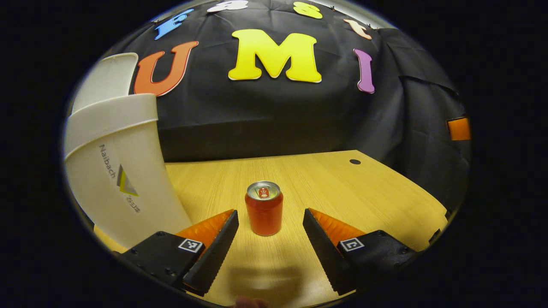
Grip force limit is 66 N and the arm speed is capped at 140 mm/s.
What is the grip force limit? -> The grip force limit is 66 N.
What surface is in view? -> A light wooden tabletop.
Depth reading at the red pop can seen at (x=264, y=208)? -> 18.2 cm
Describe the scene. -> A fisheye view shows a red drink can standing on a light wood surface between two black and orange gripper fingers. Behind it hangs dark fabric with colorful letters on it, including a large yellow M. A pale panel with a logo stands on the left.
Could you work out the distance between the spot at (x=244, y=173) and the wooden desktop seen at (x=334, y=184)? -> 28.0 cm
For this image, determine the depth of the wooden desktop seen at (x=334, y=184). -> 37.1 cm
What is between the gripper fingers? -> It is a red drink can with a silver top.
